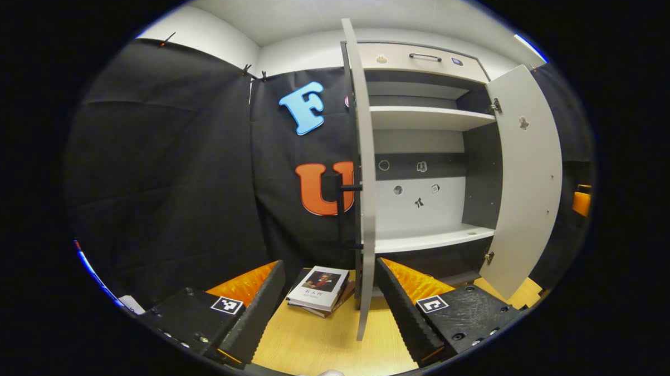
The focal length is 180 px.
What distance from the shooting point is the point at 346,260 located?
95.7 cm

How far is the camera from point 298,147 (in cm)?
88.4

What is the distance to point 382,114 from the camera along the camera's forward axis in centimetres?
43.4

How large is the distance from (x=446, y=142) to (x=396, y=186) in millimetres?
308

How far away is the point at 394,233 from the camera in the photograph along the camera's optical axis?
0.659m

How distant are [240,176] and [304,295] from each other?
686mm

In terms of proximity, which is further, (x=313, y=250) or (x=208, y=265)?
(x=313, y=250)

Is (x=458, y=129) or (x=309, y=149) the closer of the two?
(x=458, y=129)

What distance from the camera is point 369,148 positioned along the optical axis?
18.9cm

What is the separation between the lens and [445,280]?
0.543 meters

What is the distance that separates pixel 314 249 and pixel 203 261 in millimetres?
617

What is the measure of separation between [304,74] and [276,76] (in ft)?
0.566

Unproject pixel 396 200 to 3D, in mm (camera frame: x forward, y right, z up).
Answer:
(687, 247, -58)

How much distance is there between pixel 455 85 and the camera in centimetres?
40.8

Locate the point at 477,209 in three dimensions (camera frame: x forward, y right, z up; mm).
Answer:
(529, 554, -99)

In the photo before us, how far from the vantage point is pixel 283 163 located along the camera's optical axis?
0.892 m

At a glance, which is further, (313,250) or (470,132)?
(313,250)
